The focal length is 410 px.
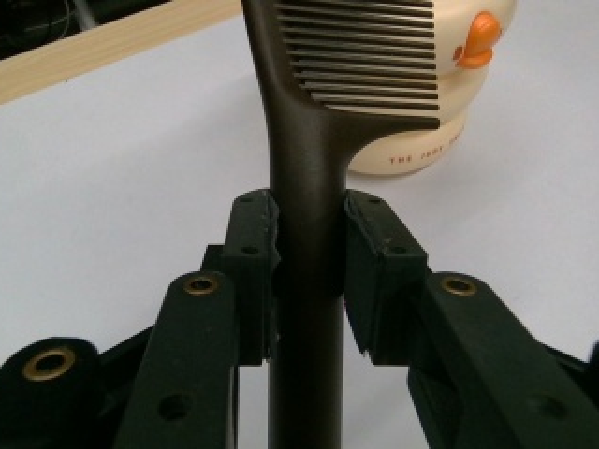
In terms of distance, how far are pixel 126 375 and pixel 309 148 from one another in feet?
0.206

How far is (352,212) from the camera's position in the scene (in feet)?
0.326

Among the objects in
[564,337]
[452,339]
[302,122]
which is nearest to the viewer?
[452,339]

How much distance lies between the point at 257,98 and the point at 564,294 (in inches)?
8.39

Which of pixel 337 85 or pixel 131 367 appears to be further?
pixel 337 85

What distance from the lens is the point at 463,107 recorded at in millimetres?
209

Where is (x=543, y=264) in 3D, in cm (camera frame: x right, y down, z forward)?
(12.2, 2.0, 20.8)

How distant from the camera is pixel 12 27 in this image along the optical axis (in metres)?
1.339

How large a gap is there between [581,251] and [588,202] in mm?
35

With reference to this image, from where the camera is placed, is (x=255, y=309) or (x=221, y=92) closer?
(x=255, y=309)

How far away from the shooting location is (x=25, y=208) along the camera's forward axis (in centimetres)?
22.6

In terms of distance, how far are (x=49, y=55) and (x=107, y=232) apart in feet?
0.772

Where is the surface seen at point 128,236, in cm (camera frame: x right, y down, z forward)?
(-9.3, 0.7, 21.6)

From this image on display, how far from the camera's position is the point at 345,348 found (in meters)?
0.184

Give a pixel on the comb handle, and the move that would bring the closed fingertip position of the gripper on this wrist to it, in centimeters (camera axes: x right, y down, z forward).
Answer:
(306, 188), offset (-0.3, -1.1, -1.3)

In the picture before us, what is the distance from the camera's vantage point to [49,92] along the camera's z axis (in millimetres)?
287

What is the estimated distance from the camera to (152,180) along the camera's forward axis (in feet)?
0.782

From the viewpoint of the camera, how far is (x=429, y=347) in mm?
73

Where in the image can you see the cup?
(444,103)
